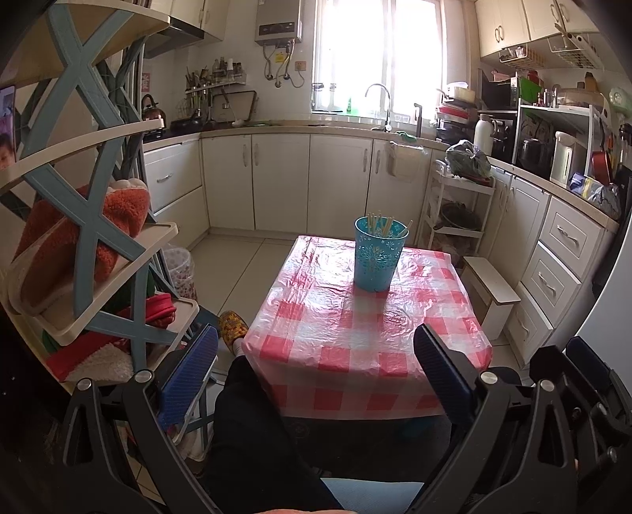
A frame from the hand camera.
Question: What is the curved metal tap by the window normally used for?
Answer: It is used to run water into the sink for washing and rinsing.

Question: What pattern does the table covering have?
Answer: Red and white checks.

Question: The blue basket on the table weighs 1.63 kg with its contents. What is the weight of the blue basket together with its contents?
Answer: The basket and its contents weigh 1.63 kg.

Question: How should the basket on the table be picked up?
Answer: Grip its sides gently and keep it upright.

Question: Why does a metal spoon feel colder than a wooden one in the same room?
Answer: Metal conducts heat away from your hand faster than wood does.

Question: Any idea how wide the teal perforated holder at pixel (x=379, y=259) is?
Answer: 4.4 inches

